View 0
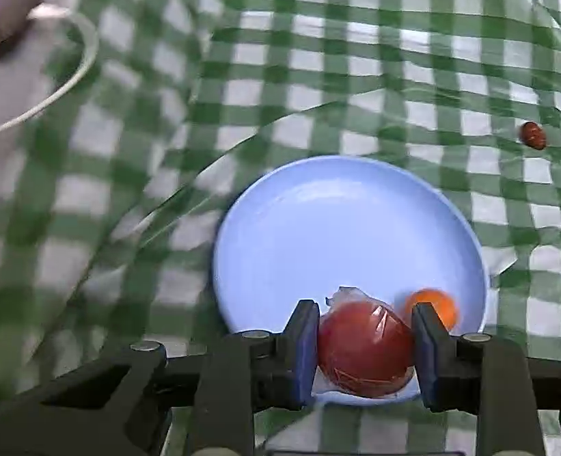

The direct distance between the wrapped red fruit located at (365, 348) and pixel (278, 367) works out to 33 millimetres.
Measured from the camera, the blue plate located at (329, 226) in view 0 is 389 millimetres away.
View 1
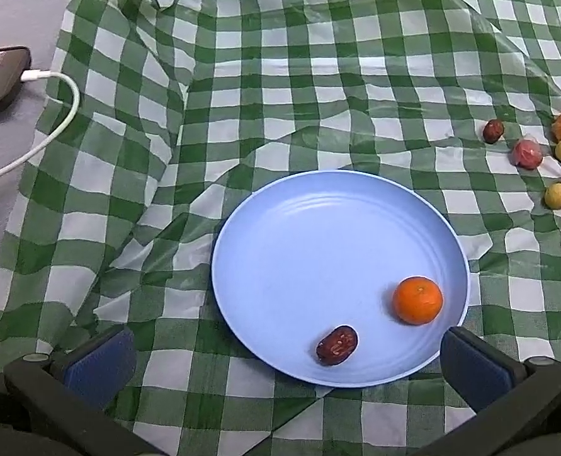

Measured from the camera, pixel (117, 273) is 354 millimetres away.
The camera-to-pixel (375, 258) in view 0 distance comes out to 378 millimetres.
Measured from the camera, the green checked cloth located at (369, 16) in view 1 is 548 millimetres away.
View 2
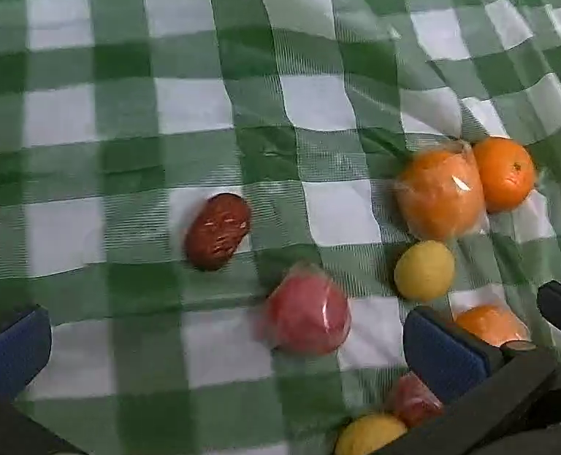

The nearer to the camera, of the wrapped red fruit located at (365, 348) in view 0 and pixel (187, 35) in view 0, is the wrapped red fruit located at (365, 348) in view 0.
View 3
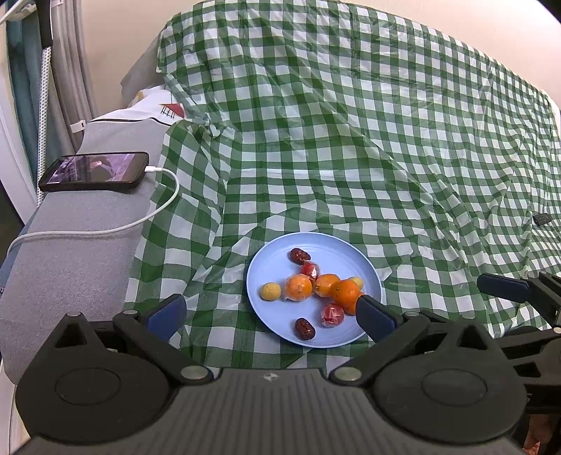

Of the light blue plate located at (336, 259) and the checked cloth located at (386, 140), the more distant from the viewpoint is the checked cloth.
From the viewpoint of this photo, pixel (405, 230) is 481 millimetres away.
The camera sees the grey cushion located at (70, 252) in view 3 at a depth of 203 millimetres.
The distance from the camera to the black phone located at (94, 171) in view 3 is 274 millimetres.
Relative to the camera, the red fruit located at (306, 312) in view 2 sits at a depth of 200 millimetres.
